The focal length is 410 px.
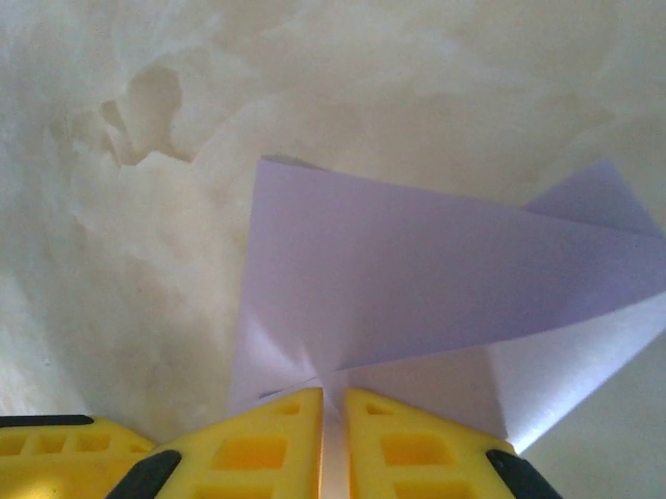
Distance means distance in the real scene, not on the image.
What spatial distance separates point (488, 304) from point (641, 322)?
2.2cm

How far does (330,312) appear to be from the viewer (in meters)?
0.092

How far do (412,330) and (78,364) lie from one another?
15.0 cm

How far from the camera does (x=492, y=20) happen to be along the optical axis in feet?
0.220

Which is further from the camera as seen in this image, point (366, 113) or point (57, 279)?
point (57, 279)

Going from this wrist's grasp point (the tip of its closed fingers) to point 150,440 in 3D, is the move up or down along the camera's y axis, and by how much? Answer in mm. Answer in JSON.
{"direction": "down", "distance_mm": 31}

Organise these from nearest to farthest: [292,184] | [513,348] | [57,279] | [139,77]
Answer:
1. [513,348]
2. [292,184]
3. [139,77]
4. [57,279]

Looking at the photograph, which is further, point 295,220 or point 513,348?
point 295,220

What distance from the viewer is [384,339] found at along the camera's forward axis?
0.085 metres

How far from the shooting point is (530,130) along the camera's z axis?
0.067 metres

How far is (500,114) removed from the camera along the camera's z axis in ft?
0.225

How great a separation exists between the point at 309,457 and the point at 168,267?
82mm

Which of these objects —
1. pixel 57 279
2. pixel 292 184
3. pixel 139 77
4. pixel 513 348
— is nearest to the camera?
pixel 513 348

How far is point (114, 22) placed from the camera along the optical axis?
0.396 ft

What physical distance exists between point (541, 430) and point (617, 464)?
12 mm

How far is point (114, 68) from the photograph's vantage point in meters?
0.124

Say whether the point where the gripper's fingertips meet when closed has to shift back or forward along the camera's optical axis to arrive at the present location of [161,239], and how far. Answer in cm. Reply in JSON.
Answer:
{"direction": "forward", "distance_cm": 3.0}

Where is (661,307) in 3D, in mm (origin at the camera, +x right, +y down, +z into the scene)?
(48, 8, 59)

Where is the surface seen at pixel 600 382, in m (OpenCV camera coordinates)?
(0.043, 0.021, 0.065)

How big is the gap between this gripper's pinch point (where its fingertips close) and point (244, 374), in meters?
0.031

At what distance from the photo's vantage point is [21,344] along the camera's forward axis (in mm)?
195

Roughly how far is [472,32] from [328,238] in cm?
4.7

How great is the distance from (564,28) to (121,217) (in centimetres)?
12.9

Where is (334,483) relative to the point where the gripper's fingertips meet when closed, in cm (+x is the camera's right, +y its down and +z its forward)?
(0.0, 2.0, 0.4)

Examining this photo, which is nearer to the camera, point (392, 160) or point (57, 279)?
point (392, 160)

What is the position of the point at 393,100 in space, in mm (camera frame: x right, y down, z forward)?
(12, -29, 78)

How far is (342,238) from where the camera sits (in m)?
0.087
